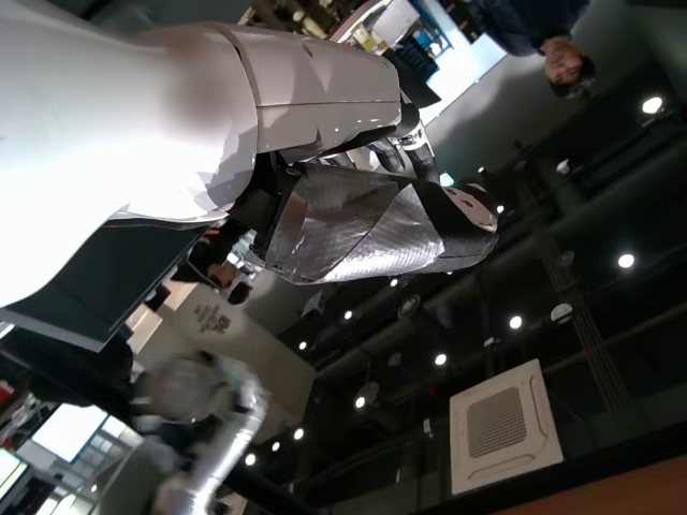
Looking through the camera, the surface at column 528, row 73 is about 239.7in away.
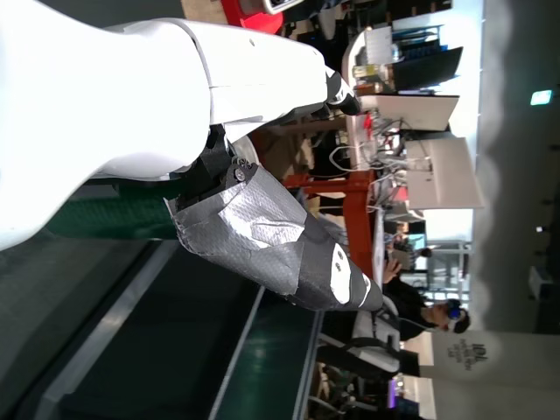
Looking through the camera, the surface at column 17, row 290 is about 7.5in away.
